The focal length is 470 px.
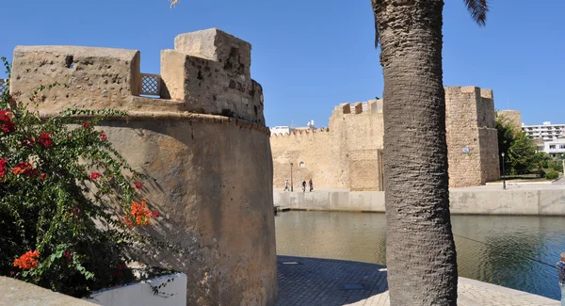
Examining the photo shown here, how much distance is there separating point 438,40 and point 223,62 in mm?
3158

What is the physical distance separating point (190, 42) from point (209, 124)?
52.1 inches

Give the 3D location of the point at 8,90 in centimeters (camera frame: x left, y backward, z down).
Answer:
(308, -525, -70)

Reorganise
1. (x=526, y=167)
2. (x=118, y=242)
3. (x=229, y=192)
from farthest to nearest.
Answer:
(x=526, y=167) → (x=229, y=192) → (x=118, y=242)

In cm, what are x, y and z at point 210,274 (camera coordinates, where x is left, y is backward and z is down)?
(90, -586, 152)

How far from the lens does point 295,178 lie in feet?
124

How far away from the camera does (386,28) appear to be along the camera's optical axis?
4254 mm

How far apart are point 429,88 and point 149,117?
3208mm

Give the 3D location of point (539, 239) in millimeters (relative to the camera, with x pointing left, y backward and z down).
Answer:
(-8202, -14922, 2769)

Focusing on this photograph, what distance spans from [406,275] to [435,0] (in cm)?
242

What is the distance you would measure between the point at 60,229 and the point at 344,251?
434 inches

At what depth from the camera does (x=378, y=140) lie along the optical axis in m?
28.8

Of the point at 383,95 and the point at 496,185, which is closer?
the point at 383,95

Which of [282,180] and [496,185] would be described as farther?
[282,180]

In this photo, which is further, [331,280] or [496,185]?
[496,185]

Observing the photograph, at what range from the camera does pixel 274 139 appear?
39.7 m

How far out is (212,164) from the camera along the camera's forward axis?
19.6 ft

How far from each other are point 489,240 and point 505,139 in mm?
21305

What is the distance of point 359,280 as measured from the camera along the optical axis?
8.81 m

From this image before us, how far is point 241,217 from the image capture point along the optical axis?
6363mm

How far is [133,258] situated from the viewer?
5285 millimetres

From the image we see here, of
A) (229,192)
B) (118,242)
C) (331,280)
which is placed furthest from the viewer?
(331,280)

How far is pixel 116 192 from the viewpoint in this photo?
5.25 m
